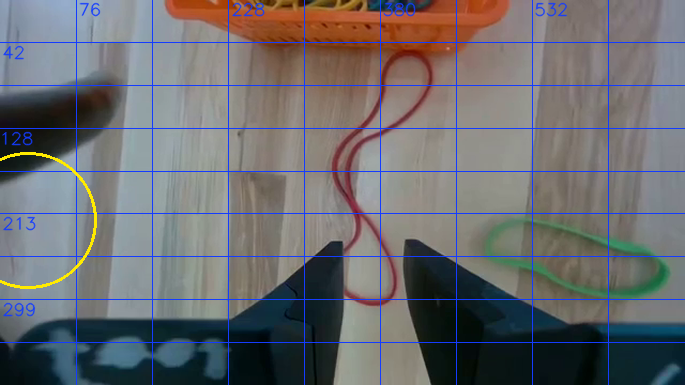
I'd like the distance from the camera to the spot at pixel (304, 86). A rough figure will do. 0.21 metres
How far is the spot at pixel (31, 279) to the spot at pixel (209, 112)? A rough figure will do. 0.20 metres
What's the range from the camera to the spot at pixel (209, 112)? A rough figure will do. 0.23 metres
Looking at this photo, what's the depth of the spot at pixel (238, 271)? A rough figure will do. 0.22 metres
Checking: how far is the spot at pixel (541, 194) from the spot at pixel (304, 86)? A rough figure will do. 0.14 metres
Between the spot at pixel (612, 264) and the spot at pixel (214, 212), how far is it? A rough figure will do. 0.22 metres
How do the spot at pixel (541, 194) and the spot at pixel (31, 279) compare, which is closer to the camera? the spot at pixel (541, 194)
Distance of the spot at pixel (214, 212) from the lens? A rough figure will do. 0.22 metres
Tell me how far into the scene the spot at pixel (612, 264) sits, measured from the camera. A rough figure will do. 0.16 metres
